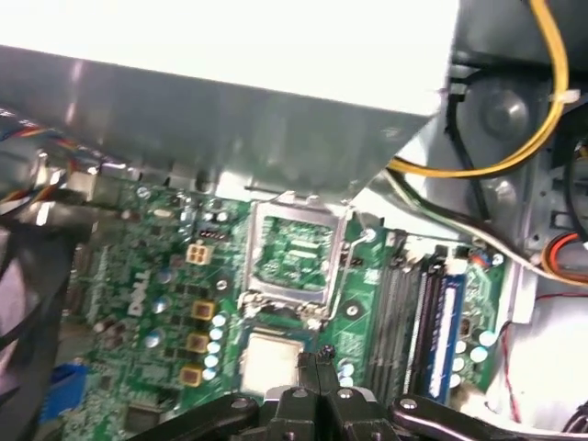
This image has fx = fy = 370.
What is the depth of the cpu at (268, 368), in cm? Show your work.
True span ≈ 3.3 cm
Endpoints: (263, 392), (277, 334)
Span in the image = sqrt((277 - 263)^2 + (392 - 334)^2) = 60 px
Depth = focal length * true span / span in the image = 370 * 3.3 / 60 = 20.4 cm
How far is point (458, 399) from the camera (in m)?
0.19
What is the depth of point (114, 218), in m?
0.20
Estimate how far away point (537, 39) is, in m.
0.19
